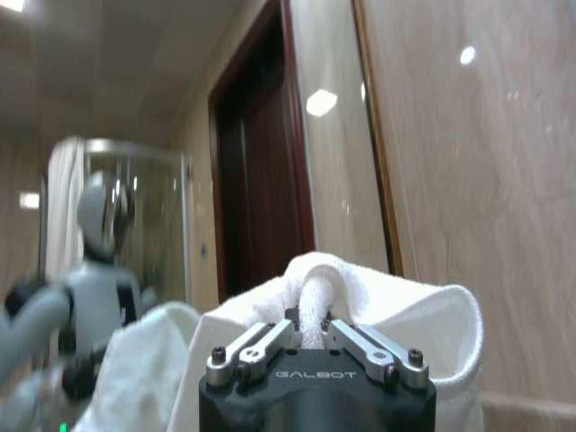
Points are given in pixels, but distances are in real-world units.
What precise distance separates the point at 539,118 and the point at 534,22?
149mm

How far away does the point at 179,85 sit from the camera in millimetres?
2102

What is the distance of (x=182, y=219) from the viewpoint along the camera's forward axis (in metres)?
2.04

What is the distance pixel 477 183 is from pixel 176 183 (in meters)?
1.93

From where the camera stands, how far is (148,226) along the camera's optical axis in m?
2.30

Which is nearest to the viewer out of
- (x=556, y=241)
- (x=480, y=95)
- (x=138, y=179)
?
(x=556, y=241)

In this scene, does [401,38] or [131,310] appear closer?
[401,38]

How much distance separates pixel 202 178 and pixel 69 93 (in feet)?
3.56

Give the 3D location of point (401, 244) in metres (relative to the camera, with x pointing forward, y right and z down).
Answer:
(0.789, 0.295, 0.050)

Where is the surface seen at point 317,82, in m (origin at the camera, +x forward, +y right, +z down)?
(1.088, 0.095, -0.378)

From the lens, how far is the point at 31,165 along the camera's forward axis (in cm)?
277.6

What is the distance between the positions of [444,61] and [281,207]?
0.81 m

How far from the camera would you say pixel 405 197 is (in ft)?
2.62

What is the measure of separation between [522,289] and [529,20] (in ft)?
1.36

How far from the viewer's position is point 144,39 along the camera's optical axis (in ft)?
5.87

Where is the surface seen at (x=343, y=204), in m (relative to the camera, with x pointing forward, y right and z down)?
(0.963, 0.168, -0.035)

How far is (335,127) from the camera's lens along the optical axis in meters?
1.01

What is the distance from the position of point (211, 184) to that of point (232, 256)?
0.37 m

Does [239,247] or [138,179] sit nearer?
[239,247]

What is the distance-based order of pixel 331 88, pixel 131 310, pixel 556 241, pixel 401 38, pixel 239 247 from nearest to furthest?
pixel 556 241 < pixel 401 38 < pixel 131 310 < pixel 331 88 < pixel 239 247

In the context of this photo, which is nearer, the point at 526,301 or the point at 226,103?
the point at 526,301

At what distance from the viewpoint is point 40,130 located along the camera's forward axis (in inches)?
93.82

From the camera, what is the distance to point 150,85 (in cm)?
207.2
